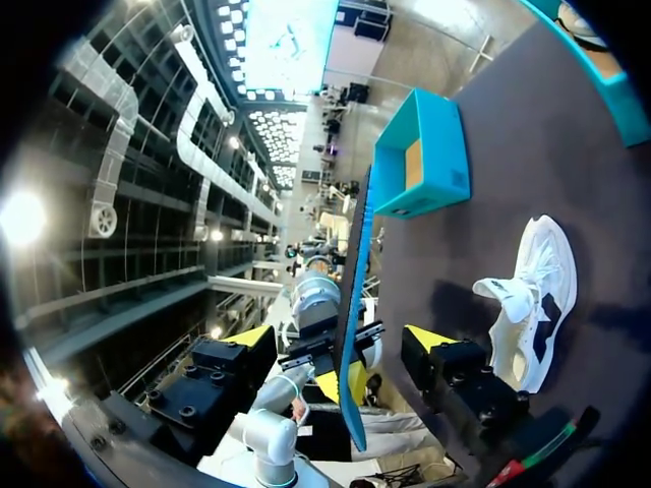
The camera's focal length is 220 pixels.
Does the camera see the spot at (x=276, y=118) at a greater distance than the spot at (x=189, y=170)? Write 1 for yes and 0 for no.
1

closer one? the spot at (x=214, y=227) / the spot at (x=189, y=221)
spot at (x=189, y=221)

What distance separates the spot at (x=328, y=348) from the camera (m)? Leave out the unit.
0.23

